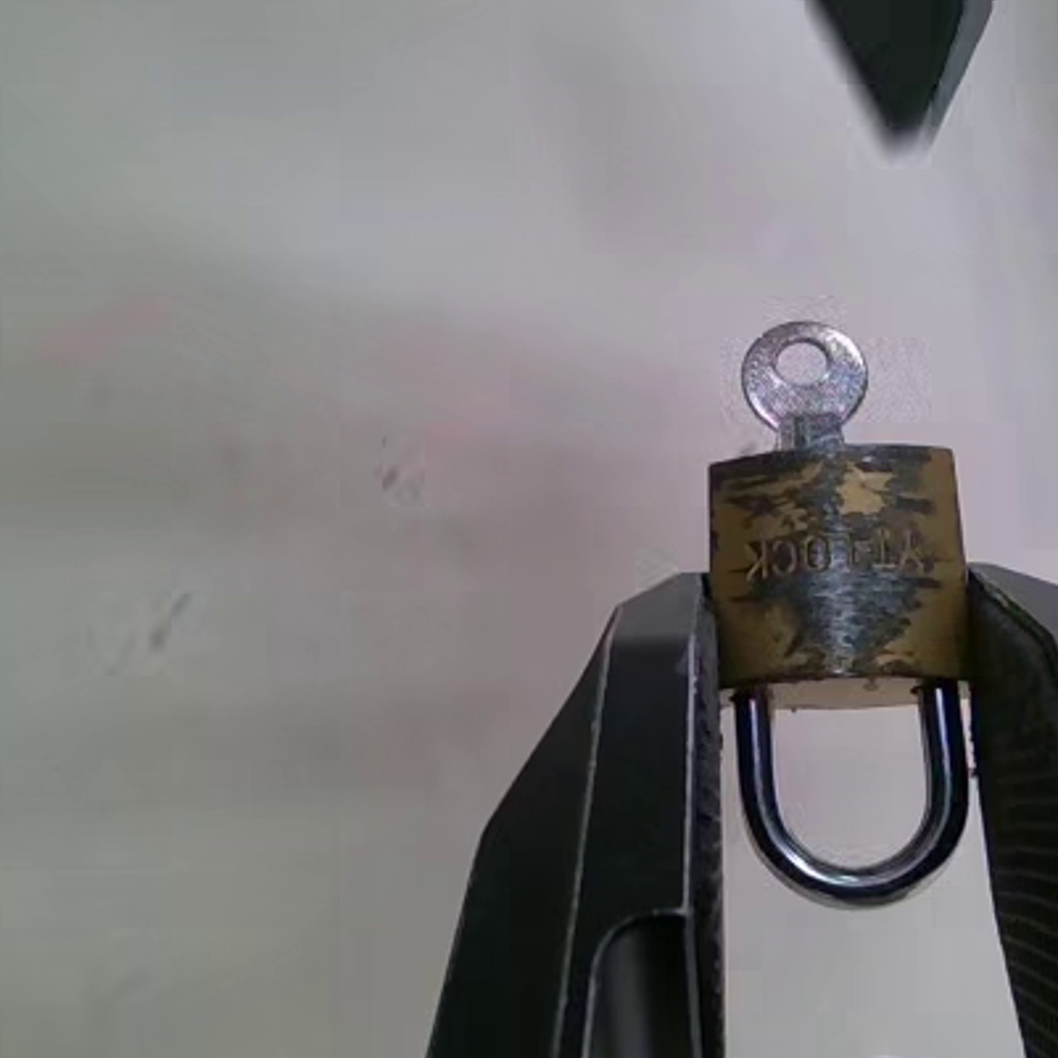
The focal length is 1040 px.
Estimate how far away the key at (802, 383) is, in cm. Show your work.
True span ≈ 1.3 cm
Edge pixels: (742, 383), (866, 383)
Span in the image = 866 − 742 = 124 px
Depth = focal length × true span ÷ span in the image = 1040 × 1.3 ÷ 124 = 10.9 cm
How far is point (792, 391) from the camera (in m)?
0.10
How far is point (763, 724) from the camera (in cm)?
9.5
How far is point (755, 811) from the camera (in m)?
0.09
